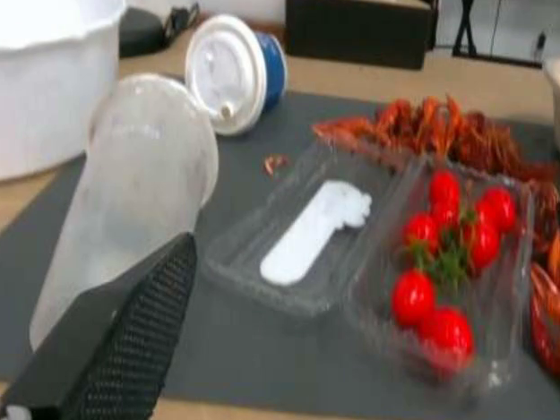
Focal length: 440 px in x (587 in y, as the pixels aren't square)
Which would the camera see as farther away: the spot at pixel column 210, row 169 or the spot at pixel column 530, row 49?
The spot at pixel column 530, row 49
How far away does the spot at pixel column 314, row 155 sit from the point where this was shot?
Around 44 centimetres
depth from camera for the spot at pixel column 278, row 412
Around 24 centimetres
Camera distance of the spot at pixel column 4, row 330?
Around 28 centimetres
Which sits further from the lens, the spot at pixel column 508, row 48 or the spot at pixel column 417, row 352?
The spot at pixel column 508, row 48
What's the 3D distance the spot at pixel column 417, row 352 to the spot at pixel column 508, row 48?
Around 306 centimetres
